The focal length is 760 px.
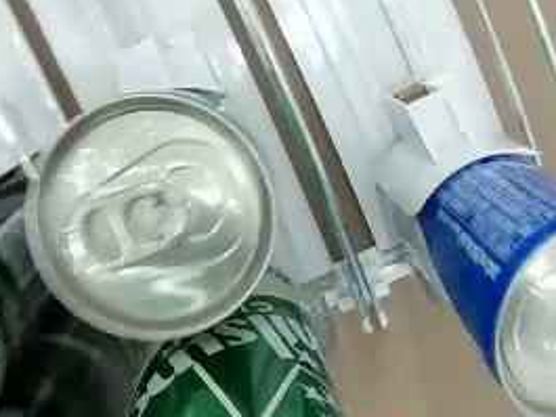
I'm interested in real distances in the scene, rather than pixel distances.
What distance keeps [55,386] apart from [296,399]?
9.1 centimetres

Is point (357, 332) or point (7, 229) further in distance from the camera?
point (357, 332)

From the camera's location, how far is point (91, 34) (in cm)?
27.1

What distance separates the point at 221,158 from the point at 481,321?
0.236 feet

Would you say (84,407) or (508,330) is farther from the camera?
(84,407)

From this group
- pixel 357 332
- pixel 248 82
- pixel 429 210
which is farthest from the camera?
pixel 357 332

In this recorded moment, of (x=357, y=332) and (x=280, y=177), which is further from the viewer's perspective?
(x=357, y=332)

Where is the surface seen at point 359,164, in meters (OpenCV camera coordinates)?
(0.032, -0.017, 0.291)

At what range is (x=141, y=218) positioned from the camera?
154 millimetres

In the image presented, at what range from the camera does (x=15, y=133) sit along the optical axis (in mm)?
275

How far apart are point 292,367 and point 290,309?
3.6 centimetres

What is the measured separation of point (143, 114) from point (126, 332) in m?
0.046

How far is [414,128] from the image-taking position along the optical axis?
0.253 metres

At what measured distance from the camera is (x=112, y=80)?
10.84 inches

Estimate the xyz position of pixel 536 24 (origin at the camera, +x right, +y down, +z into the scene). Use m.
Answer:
(0.106, -0.074, 0.292)

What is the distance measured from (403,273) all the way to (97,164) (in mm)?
184

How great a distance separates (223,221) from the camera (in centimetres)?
15.5

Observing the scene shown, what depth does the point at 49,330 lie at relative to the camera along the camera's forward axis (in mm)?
215

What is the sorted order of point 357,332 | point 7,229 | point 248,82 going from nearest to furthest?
point 7,229 → point 248,82 → point 357,332

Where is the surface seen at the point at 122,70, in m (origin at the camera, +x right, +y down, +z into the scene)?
(-0.055, -0.051, 0.270)

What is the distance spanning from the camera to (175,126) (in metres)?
0.152

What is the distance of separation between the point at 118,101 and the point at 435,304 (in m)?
0.205

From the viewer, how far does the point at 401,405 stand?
331mm
